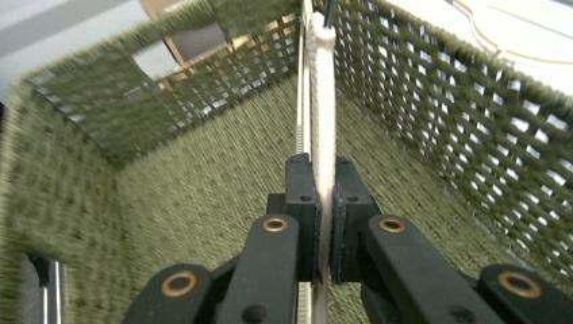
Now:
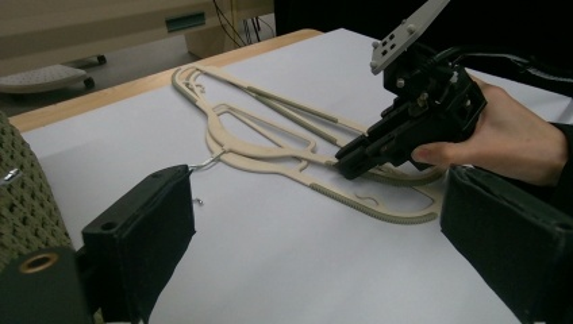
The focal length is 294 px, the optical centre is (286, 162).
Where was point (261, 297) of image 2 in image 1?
out of view
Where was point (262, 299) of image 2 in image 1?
out of view
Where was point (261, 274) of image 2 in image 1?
out of view
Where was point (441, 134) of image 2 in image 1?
out of view
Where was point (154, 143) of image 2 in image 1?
hidden
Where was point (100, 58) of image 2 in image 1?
out of view
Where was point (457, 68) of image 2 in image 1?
moved
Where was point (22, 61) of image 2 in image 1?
out of view
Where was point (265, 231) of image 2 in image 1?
out of view
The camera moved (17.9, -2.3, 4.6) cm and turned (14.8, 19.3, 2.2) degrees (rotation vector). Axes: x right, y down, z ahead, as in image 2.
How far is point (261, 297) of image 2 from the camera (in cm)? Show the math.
Match in image 1: out of view, so can't triangulate
Depth ≈ 21.2 cm
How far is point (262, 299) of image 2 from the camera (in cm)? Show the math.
Match in image 1: out of view, so can't triangulate
Depth ≈ 21.2 cm
